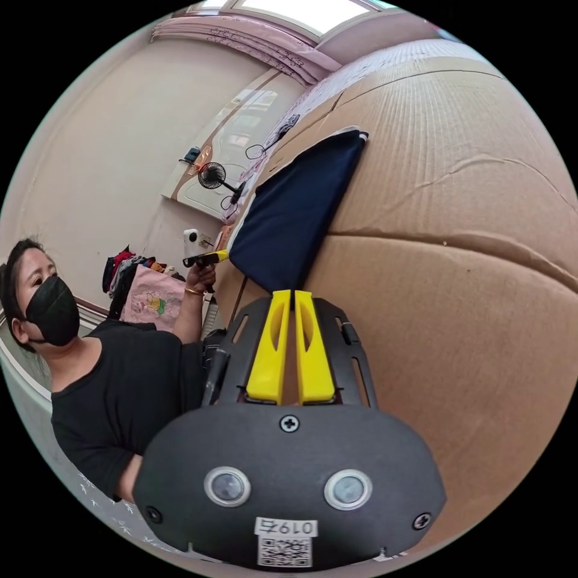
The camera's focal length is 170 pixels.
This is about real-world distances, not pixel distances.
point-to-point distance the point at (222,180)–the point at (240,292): 118.3 cm
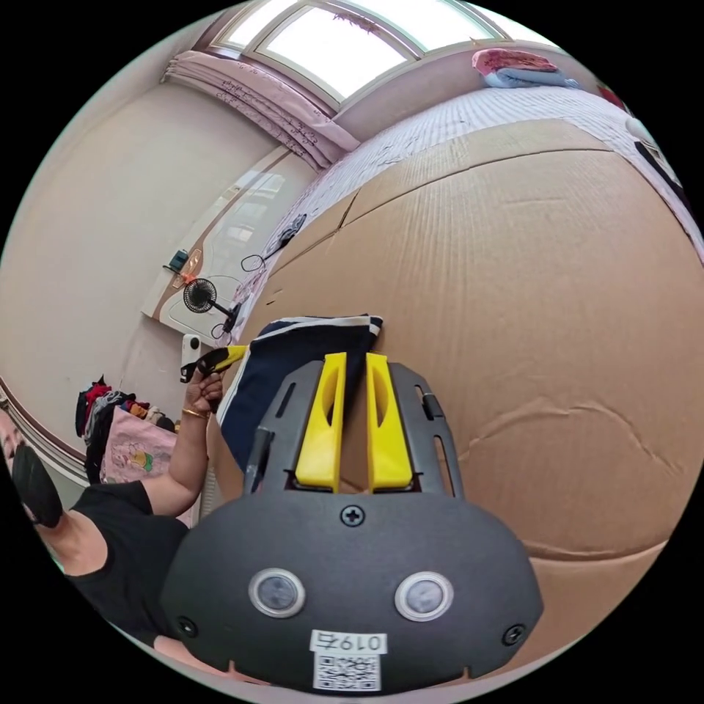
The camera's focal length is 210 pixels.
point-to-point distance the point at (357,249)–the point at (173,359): 176.9 cm
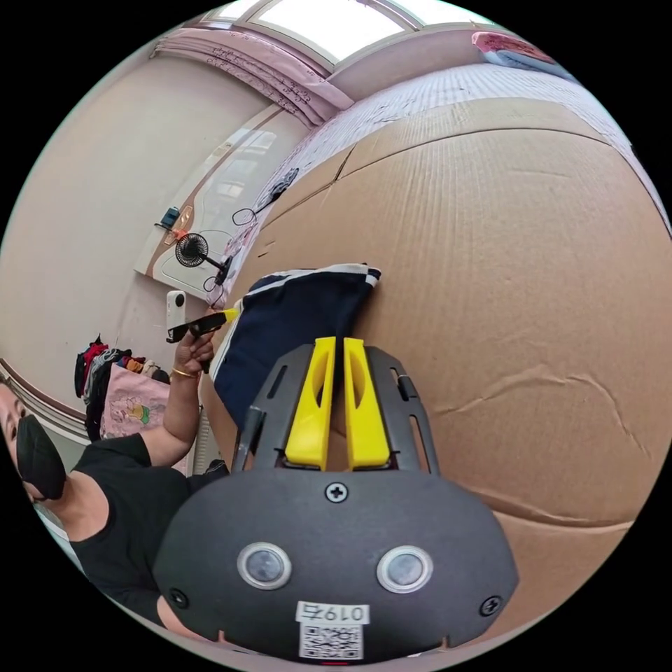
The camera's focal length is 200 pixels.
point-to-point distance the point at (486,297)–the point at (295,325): 26.6 cm
